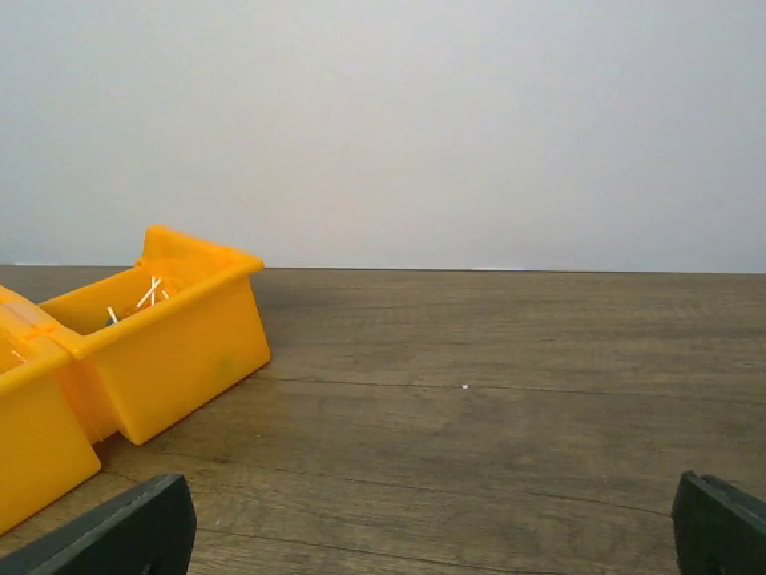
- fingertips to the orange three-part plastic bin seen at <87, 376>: 10.2 inches
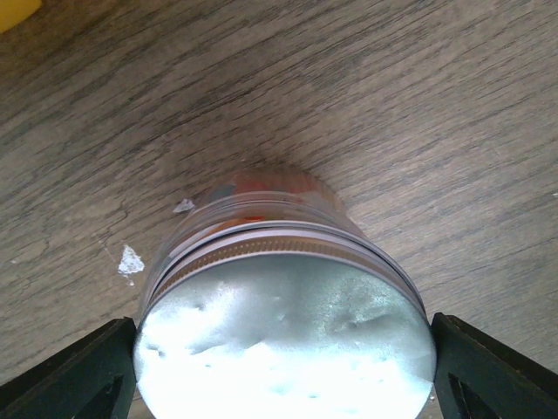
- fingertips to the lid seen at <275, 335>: 0.4 inches
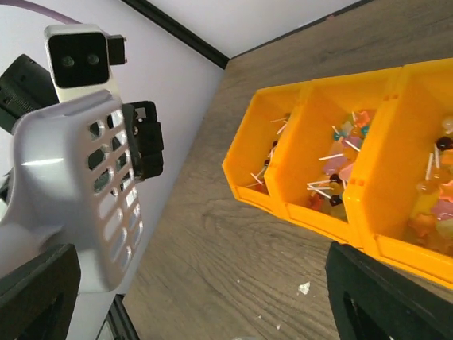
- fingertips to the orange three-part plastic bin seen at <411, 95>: 11.4 inches
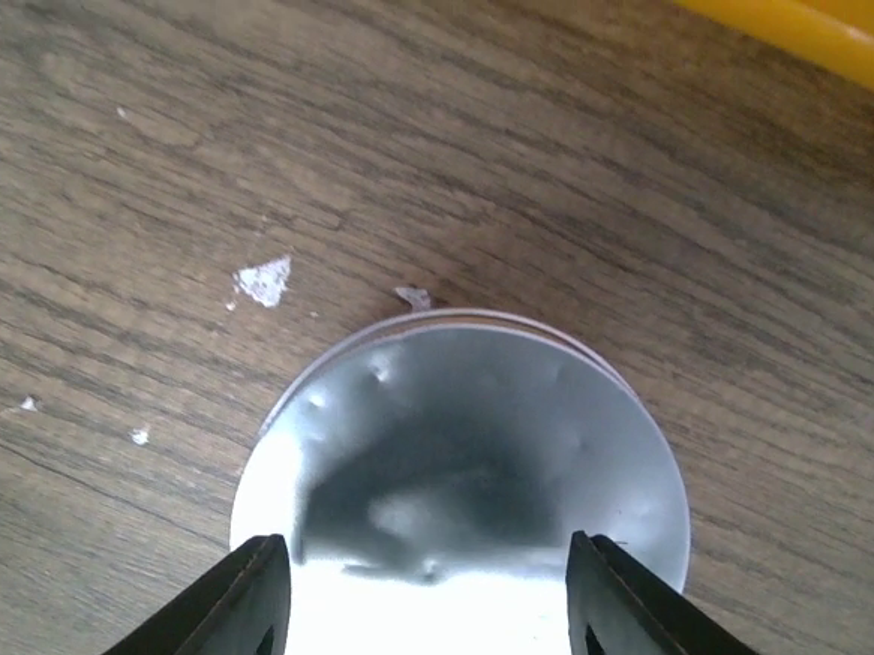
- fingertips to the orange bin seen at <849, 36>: 5.5 inches
